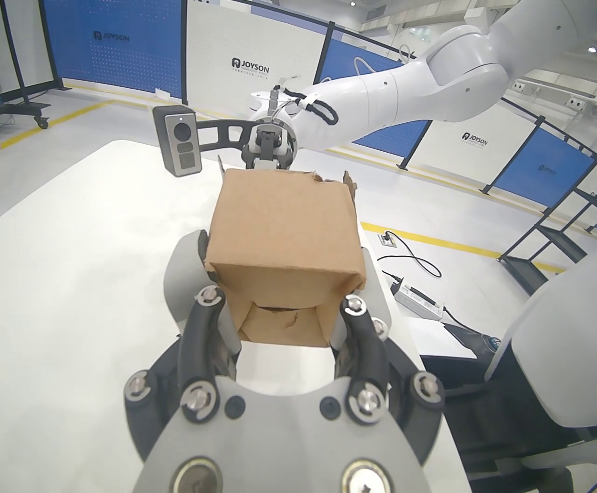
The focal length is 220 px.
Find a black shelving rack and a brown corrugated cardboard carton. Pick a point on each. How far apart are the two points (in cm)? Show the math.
Black shelving rack: pixel (523, 269), depth ≈ 170.6 cm
Brown corrugated cardboard carton: pixel (285, 254), depth ≈ 9.6 cm
Difference in the image plane ≈ 196.5 cm
Depth difference = 170.6 - 9.6 = 161.0 cm
Straight-line distance = √(difference in the image plane² + depth difference²) = √(196.5² + 161.0²) = 254.0 cm
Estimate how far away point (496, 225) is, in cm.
232.2
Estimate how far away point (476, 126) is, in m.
2.633
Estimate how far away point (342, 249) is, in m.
0.099
